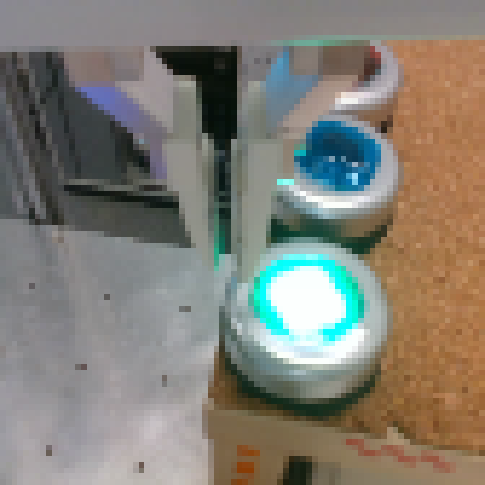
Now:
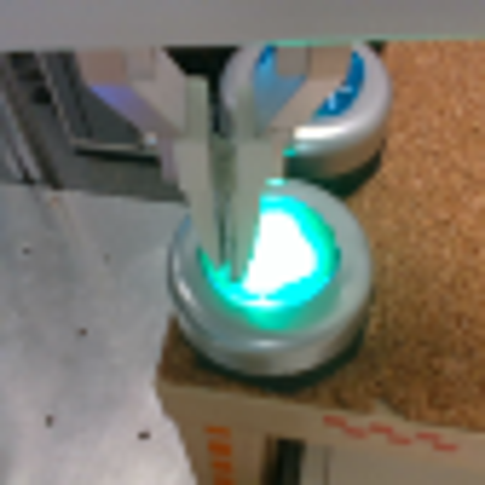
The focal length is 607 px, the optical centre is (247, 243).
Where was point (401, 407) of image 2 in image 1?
[410, 431]
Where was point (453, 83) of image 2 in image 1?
[447, 162]
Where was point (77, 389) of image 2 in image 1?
[76, 421]
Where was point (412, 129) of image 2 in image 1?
[414, 200]
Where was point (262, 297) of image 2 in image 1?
[304, 336]
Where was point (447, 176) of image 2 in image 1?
[443, 240]
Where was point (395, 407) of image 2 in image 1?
[405, 431]
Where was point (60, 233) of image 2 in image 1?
[62, 270]
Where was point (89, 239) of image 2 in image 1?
[90, 276]
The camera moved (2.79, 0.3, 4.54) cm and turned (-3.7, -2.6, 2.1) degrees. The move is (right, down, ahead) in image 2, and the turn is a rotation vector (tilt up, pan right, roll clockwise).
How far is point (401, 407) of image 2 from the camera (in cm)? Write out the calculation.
Match in image 1: (410, 431)
Lens distortion: small
Corrected for the turn = (410, 431) rotated by (3.7, 2.6, -2.1) degrees = (443, 385)
Disparity in x = 443 - 401 = 42 px
Pixels from centre = 443 - 247 = 196 px
Depth = (focal length * move right - pixels from centre * move ahead) / disparity = (607 * 2.79 - 196 * 4.54) / 42 = (1693.53 - 889.84) / 42 = 803.69 / 42 = 19.1 cm
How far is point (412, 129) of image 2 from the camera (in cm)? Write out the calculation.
Match in image 1: (414, 200)
Lens distortion: small
Corrected for the turn = (414, 200) rotated by (3.7, 2.6, -2.1) degrees = (443, 153)
Disparity in x = 443 - 412 = 31 px
Pixels from centre = 443 - 247 = 196 px
Depth = (focal length * move right - pixels from centre * move ahead) / disparity = (607 * 2.79 - 196 * 4.54) / 31 = (1693.53 - 889.84) / 31 = 803.69 / 31 = 25.9 cm
